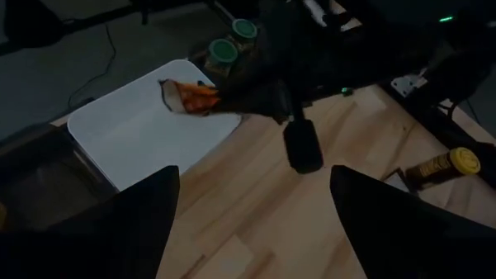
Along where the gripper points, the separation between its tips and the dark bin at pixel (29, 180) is 8 inches.
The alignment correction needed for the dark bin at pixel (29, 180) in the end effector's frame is 11 inches to the left and 4 inches down.
